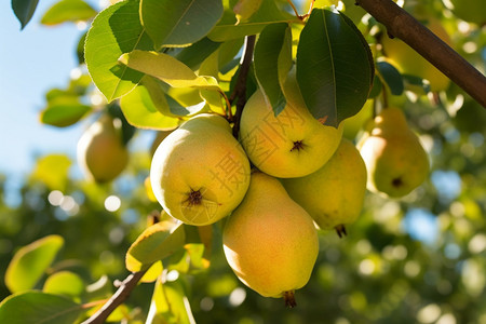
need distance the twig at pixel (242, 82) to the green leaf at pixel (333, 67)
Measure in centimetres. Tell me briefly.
Straight line: 8.6 centimetres.
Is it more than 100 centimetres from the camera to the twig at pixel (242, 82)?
No
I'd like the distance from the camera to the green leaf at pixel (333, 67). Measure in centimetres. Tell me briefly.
58.1 centimetres.
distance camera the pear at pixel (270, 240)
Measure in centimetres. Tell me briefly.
About 55.1 centimetres.
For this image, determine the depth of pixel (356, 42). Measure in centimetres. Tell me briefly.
Estimated at 57.7 centimetres.
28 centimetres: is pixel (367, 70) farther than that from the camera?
Yes
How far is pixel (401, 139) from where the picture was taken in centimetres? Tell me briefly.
Estimated at 72.7 centimetres.
